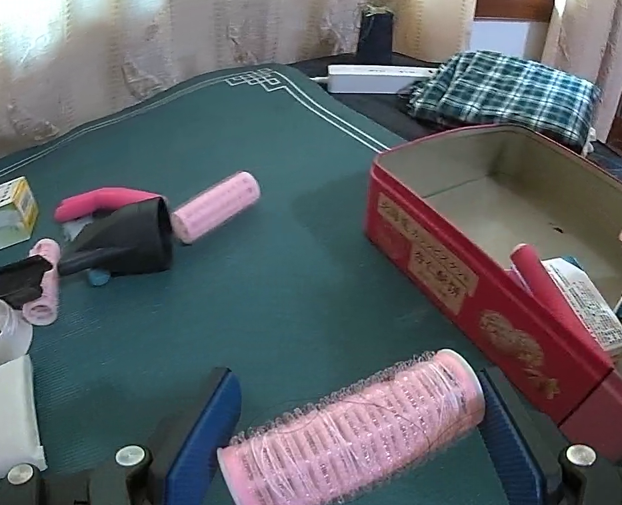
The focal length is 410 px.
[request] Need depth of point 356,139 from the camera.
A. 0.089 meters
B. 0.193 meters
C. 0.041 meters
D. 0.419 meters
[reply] D. 0.419 meters
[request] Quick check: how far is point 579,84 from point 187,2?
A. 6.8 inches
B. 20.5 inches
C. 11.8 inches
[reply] B. 20.5 inches
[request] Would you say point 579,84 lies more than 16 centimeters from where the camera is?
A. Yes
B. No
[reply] A. Yes
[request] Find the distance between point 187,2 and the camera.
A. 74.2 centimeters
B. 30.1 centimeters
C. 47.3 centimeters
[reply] C. 47.3 centimeters
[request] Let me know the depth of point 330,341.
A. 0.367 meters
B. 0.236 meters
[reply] B. 0.236 meters
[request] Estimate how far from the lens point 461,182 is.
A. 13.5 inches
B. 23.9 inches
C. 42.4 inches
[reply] A. 13.5 inches
